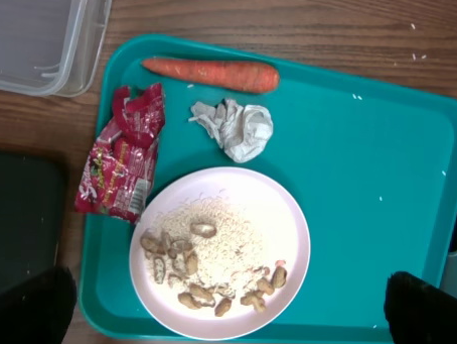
Could you tell me how far to the left or right the teal tray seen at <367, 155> is from the fingers? -> 15.5 cm to the right
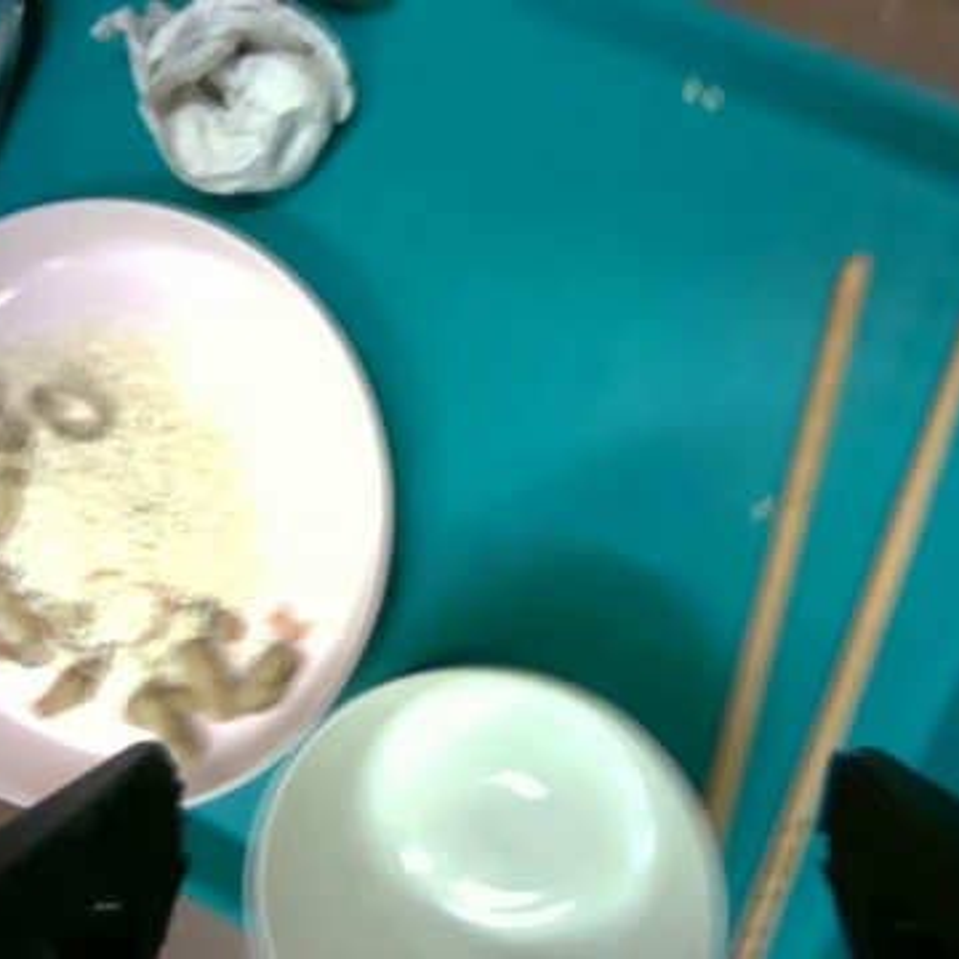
Could you tell me how far to the left or right the white bowl seen at <486, 829> is from the fingers? -> 0.6 cm to the left
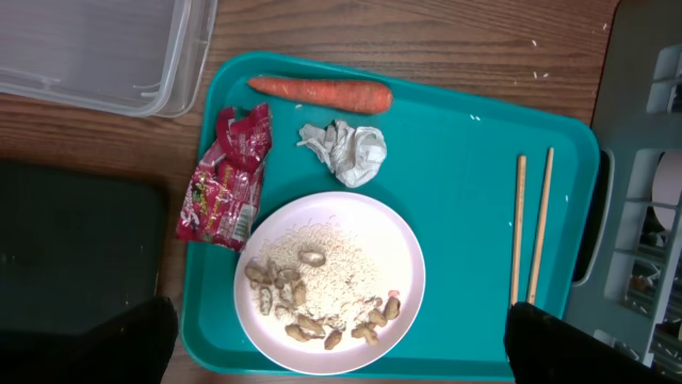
Could you tell me how far to the left or right the red wrapper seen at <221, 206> is from the fingers? -> 10.5 cm to the left
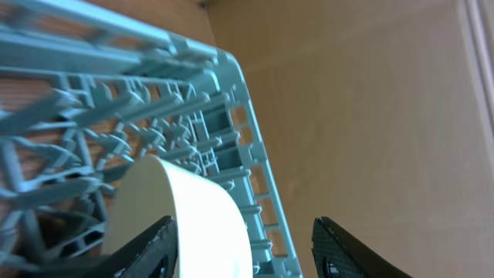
Could you tell me how far to the left or right the dish rack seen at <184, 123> is from the fingers? -> 8.3 cm to the left
